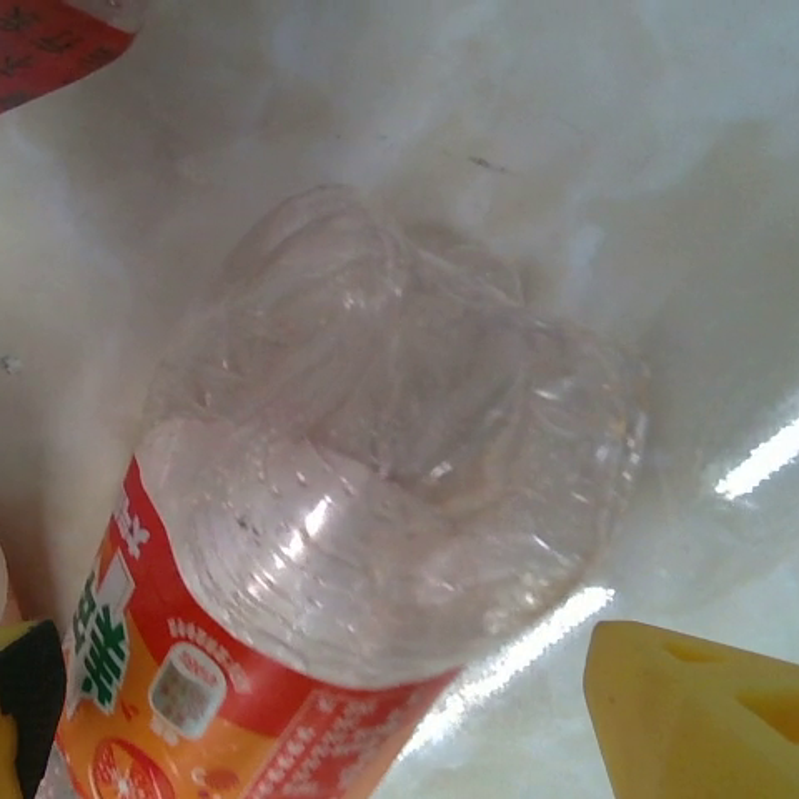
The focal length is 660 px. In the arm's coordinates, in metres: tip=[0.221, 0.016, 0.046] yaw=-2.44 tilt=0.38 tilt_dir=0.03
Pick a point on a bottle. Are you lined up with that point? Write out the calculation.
Bottle: pixel (273, 650)
Where the gripper would land: (324, 653)
Offset right in the picture ≈ -0.001 m
Offset up in the picture ≈ 0.011 m
Picture right, in the arm's axes = (cos(yaw), sin(yaw)) = (cos(-2.44), sin(-2.44)) = (-0.764, -0.645)
Picture up, in the arm's axes = (-sin(yaw), cos(yaw)) = (0.645, -0.764)
Move = offset right * picture right + offset up * picture up = -0.001 * (-0.764, -0.645) + 0.011 * (0.645, -0.764) = (0.008, -0.008) m
Target = tip + move = (0.221, 0.016) + (0.008, -0.008) = (0.229, 0.008) m
Length of the move = sqrt(0.008^2 + (-0.008)^2) = 0.011 m
Lined up (within 0.02 m)? 0.011 < 0.02, so yes
